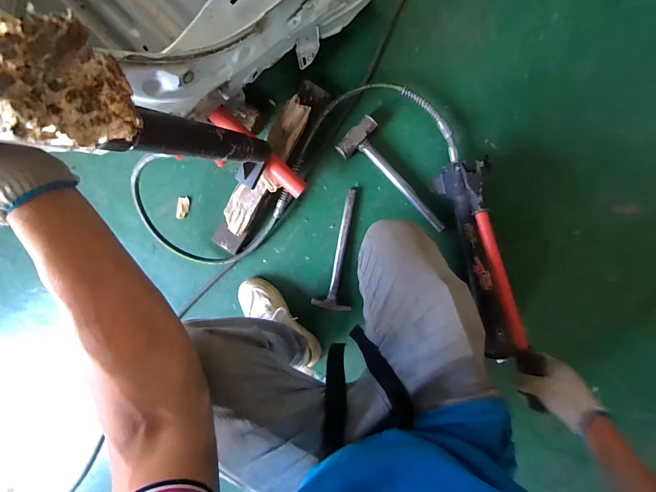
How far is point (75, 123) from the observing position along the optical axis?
0.143 m

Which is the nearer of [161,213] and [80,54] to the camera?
[80,54]

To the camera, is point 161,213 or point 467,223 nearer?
point 467,223

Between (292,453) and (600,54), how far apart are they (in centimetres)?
98.4

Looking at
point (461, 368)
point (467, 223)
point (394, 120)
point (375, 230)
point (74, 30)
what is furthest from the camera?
point (394, 120)

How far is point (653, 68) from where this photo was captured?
0.660 metres

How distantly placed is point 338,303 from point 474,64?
63.7cm

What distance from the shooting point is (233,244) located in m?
0.787

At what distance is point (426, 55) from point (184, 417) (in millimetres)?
832

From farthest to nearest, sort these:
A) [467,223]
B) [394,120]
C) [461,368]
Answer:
[394,120]
[467,223]
[461,368]

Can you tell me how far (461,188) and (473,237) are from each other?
10.8cm

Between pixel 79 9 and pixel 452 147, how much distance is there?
81.6cm

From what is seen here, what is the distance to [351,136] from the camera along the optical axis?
720mm

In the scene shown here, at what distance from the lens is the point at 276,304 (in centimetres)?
77.1

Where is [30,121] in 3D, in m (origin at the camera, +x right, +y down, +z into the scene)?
(-0.123, -0.052, 0.128)

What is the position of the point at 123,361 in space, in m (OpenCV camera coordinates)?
(-0.175, 0.099, 0.267)

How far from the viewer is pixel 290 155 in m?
0.735

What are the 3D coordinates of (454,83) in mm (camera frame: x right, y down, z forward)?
(295, -378, 723)

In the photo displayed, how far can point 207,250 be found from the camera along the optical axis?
32.01 inches

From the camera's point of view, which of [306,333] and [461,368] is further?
[306,333]

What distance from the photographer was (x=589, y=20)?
691mm

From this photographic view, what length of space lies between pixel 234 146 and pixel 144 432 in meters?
0.420

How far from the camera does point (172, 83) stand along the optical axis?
0.415m
